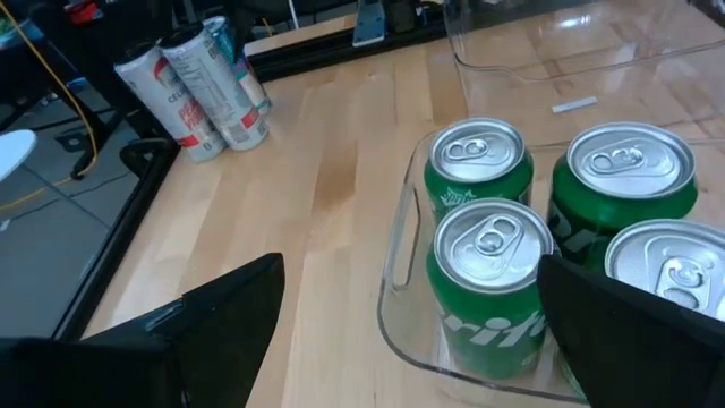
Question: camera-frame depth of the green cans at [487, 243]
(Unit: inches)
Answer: 6.9 inches

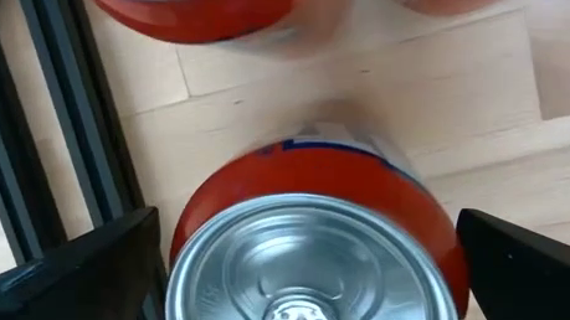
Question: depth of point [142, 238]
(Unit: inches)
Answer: 3.7 inches

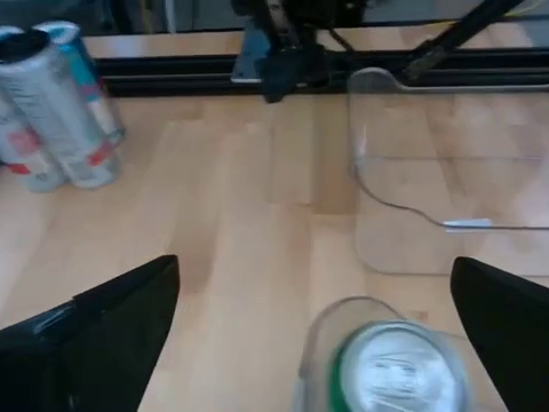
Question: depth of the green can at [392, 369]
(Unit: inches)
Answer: 6.5 inches

